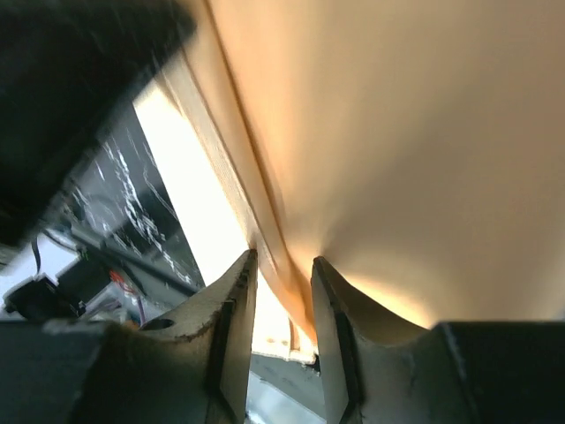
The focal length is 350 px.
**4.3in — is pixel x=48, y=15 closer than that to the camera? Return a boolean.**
True

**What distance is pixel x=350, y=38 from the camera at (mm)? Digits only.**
84

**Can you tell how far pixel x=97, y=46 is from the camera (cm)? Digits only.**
8.6

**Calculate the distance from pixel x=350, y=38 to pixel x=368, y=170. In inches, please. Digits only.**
1.5

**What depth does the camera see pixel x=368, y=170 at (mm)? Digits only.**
107

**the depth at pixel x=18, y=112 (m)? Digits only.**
0.083

